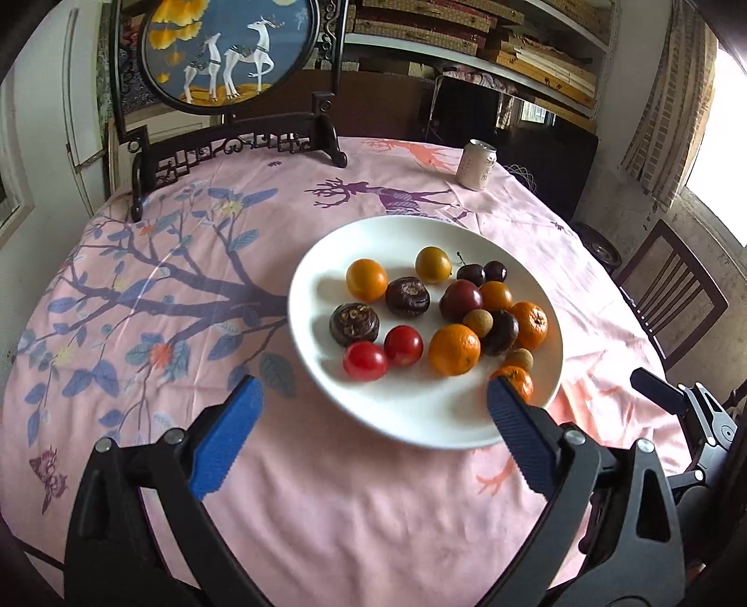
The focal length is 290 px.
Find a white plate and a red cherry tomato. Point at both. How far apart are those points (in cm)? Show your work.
White plate: pixel (421, 407), depth ~ 20.0 cm
Red cherry tomato: pixel (403, 344), depth ~ 20.9 cm
Offset in the image plane ~ 4.9 cm
Depth offset = 20.9 - 20.0 = 0.9 cm
Total distance = sqrt(offset in the image plane**2 + depth offset**2) = sqrt(4.9**2 + 0.9**2) = 5.0 cm
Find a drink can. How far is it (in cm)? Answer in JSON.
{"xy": [478, 157], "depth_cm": 45.2}
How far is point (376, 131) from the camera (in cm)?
105.0
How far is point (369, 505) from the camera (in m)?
0.153
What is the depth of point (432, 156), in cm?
59.7
